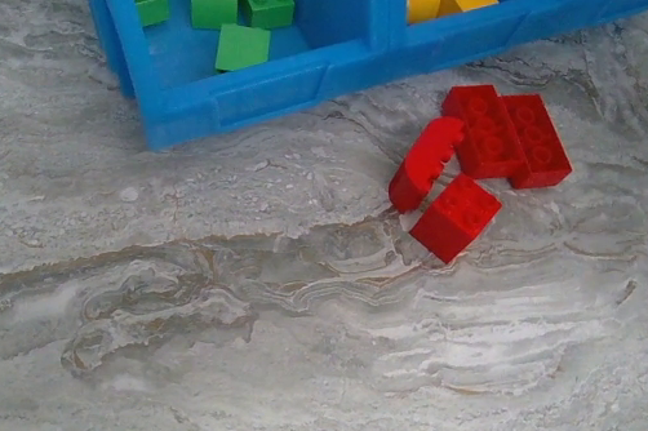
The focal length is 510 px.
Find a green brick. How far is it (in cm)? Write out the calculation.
Location: (242, 45)
Opposite edges: (218, 45), (267, 53)
Size in pixels = sqrt((267 - 218)**2 + (53 - 45)**2) = 50 px
True size ~ 3.1 cm
Depth = focal length * true size / size in pixels = 510 * 3.1 / 50 = 31.6 cm
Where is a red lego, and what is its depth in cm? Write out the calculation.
Location: (422, 165)
Opposite edges: (395, 208), (453, 118)
Size in pixels = sqrt((453 - 395)**2 + (208 - 118)**2) = 107 px
True size ~ 6.7 cm
Depth = focal length * true size / size in pixels = 510 * 6.7 / 107 = 31.9 cm
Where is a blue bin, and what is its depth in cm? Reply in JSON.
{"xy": [350, 41], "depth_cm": 30.2}
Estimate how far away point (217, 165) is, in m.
0.324
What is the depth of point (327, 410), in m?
0.277
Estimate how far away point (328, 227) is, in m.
0.318
